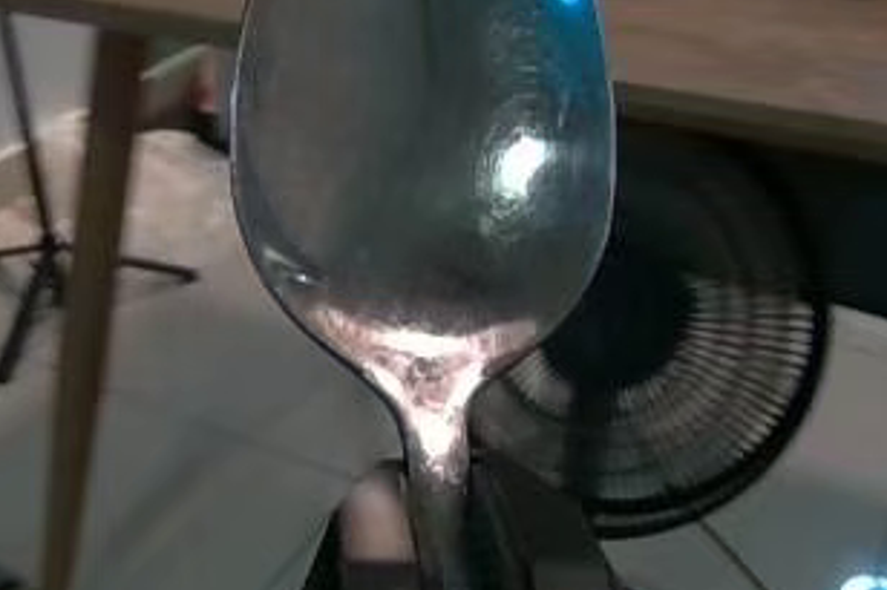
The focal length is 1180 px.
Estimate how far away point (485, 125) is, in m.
0.120
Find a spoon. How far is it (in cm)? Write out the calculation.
Position in the image: (427, 70)
Opposite edges: (246, 243), (606, 243)
Size in pixels = 606 - 246 = 360 px
True size ≈ 3.8 cm
Depth = focal length × true size / size in pixels = 1180 × 3.8 / 360 = 12.5 cm
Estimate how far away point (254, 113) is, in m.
0.126
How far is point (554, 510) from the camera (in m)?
0.090
